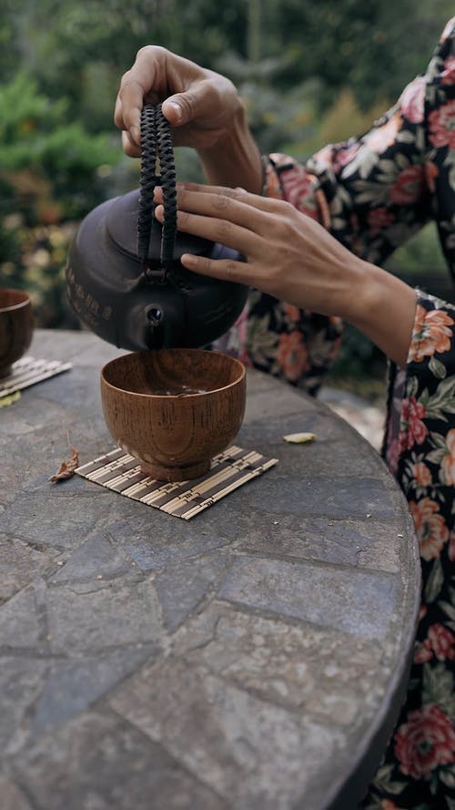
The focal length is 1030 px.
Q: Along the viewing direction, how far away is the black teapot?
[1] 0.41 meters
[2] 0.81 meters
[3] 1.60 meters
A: [2] 0.81 meters
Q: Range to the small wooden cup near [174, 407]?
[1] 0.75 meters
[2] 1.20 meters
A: [1] 0.75 meters
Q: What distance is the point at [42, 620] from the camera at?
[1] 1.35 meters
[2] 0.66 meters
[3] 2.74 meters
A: [2] 0.66 meters
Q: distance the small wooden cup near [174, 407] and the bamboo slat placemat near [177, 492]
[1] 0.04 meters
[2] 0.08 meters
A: [2] 0.08 meters
